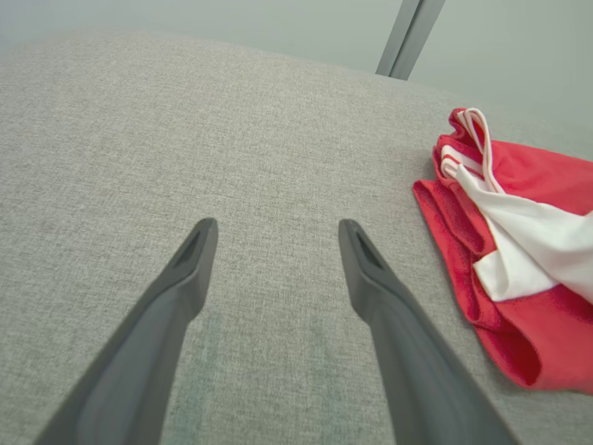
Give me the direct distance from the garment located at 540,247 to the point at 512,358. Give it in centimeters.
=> 6.0 centimeters.
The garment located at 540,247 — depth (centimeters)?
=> 16.7 centimeters.
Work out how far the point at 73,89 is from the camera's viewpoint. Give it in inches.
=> 8.9 inches.
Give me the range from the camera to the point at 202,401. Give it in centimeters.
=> 11.9 centimeters.
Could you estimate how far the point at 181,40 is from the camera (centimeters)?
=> 33.5 centimeters.
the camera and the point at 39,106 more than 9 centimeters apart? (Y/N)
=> Y.
